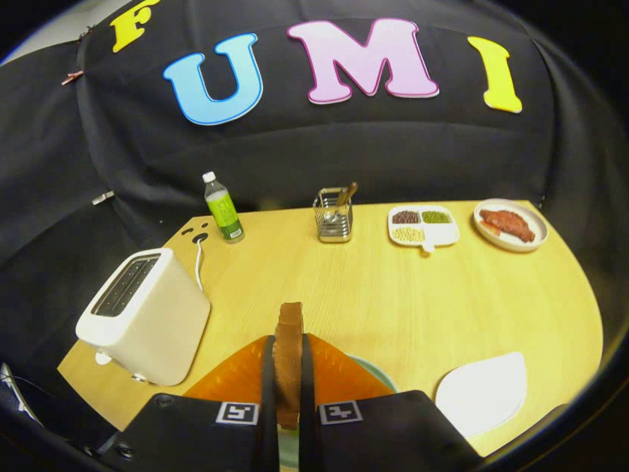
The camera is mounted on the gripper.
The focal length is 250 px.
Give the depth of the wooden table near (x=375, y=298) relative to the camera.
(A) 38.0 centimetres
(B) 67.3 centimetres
A
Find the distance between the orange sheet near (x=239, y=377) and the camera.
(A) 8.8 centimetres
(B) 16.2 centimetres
A
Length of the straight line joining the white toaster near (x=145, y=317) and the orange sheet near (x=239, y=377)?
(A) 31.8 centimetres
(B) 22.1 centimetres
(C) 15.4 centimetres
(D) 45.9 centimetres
B
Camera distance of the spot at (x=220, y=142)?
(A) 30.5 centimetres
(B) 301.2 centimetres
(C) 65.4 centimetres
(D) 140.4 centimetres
C
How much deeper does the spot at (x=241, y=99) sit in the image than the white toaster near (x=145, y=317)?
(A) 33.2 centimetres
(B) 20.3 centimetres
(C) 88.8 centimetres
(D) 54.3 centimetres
A
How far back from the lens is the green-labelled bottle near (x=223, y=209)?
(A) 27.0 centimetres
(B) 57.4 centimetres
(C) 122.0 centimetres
B
